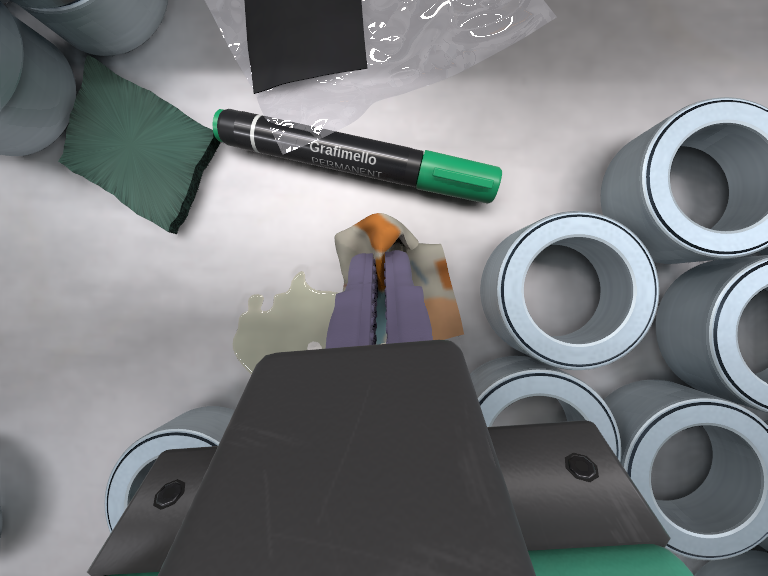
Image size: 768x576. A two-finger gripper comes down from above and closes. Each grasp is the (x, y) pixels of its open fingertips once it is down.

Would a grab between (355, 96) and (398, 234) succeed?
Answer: No

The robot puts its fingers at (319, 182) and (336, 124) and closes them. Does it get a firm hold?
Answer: Yes

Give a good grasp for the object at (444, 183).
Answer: [[347, 198], [365, 123]]

